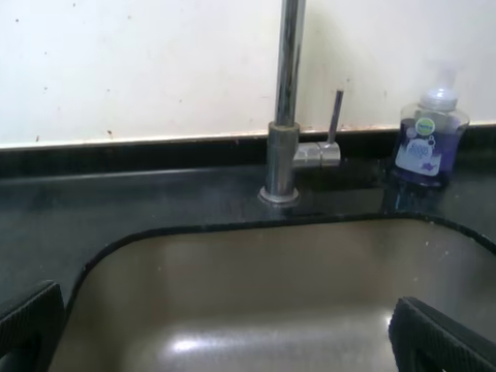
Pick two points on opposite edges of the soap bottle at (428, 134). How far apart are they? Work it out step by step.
Physical size ≈ 15.9 cm
Edges: (412, 182), (452, 68)
Apparent size = sqrt((452 - 412)^2 + (182 - 68)^2) = 121 px
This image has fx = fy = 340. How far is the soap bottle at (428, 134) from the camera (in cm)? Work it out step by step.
Depth = focal length * physical size / apparent size = 340 * 15.9 / 121 = 44.7 cm
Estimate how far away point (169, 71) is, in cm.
45.2
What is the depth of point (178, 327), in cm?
43.5
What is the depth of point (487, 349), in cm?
6.9
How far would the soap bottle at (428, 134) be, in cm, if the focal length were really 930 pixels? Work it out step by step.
Depth = focal length * physical size / apparent size = 930 * 15.9 / 121 = 122.2 cm
